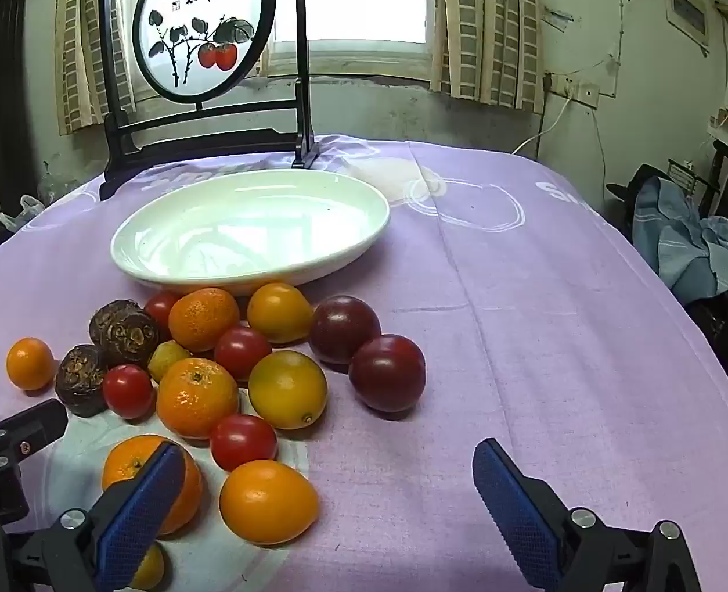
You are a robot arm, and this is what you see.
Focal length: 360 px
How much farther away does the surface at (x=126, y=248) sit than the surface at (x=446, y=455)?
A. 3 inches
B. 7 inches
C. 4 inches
C
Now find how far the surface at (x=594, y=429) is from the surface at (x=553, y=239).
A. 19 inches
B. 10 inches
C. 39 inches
B
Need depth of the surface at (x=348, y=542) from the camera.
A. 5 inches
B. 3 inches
A
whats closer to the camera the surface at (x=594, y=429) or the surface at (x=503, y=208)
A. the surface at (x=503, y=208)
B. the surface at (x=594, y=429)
B
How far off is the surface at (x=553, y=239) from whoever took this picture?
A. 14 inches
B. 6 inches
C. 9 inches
A
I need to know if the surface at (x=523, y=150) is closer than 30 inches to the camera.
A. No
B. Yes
A
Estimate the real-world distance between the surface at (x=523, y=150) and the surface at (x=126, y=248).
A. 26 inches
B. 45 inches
B
